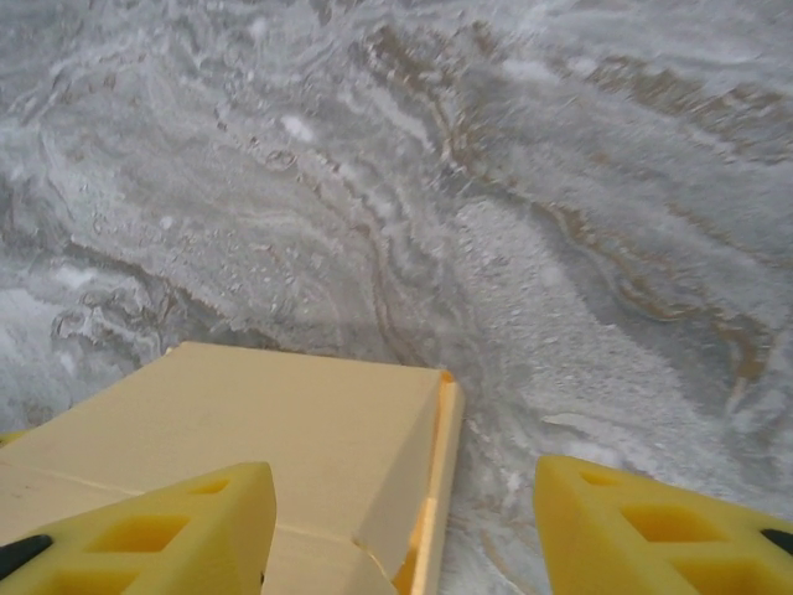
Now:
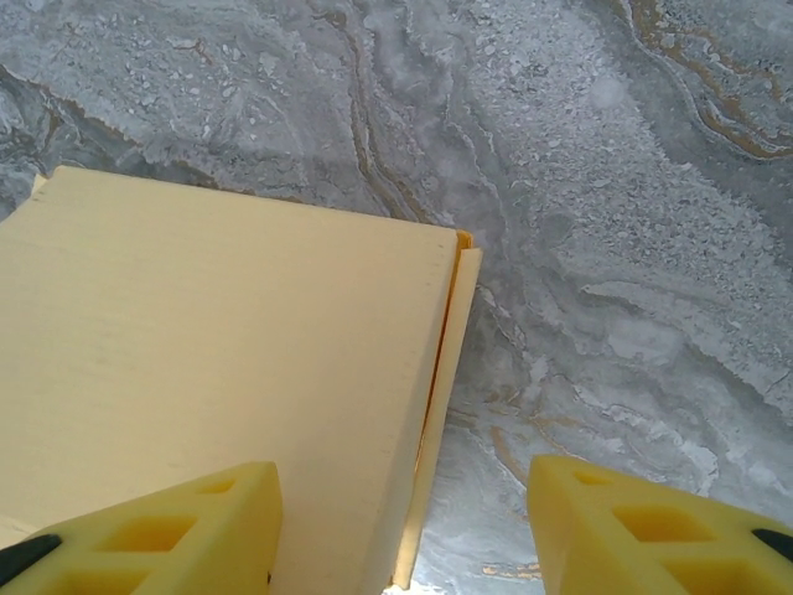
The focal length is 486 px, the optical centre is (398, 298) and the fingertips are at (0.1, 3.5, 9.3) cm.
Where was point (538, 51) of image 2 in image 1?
[501, 248]
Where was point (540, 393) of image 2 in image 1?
[515, 502]
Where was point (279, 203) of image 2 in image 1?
[319, 359]
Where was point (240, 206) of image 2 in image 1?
[291, 362]
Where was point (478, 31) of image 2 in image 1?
[459, 235]
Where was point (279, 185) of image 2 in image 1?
[323, 345]
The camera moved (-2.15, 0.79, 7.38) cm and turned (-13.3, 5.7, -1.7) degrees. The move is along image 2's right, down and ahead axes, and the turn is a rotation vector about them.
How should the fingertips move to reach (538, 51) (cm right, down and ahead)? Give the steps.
Match in image 1: (501, 248)
Lens distortion: small
With the camera's turn undone = (501, 248) rotated by (13.3, -5.7, 1.7) degrees = (458, 133)
Parallax in y = 133 − 51 = 82 px
Pixels from centre = 133 − 298 = -165 px
Depth = (focal length × move down − pixels from centre × move ahead) / parallax = (486 × 0.79 − (-165) × 7.38) / 82 = (383.94 − (-1217.7)) / 82 = 1601.64 / 82 = 19.5 cm
Right of the camera = (x − centre x) × depth / focal length = (538 − 398) × 19.5 / 486 = 5.6 cm
Down from the camera = (y − centre y) × depth / focal length = (51 − 298) × 19.5 / 486 = -9.9 cm
Offset = (right, down, depth) − fingertips = (5.6, -9.9, 19.5) − (0.1, 3.5, 9.3) = (5.5, -13.4, 10.2) cm
Between the fingers? no
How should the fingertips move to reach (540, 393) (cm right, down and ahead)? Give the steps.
Match in image 1: (515, 502)
Lens distortion: small
With the camera's turn undone = (515, 502) rotated by (13.3, -5.7, 1.7) degrees = (455, 379)
Parallax in x = 455 − 540 = -85 px
Pixels from centre = 455 − 398 = 57 px
Depth = (focal length × move right − pixels from centre × move ahead) / parallax = (486 × (-2.15) − 57 × 7.38) / (-85) = (-1044.9 − 420.66) / (-85) = -1465.56 / (-85) = 17.2 cm
Right of the camera = (x − centre x) × depth / focal length = (540 − 398) × 17.2 / 486 = 5.0 cm
Down from the camera = (y − centre y) × depth / focal length = (393 − 298) × 17.2 / 486 = 3.4 cm
Offset = (right, down, depth) − fingertips = (5.0, 3.4, 17.2) − (0.1, 3.5, 9.3) = (4.9, -0.1, 7.9) cm
Between the fingers? no
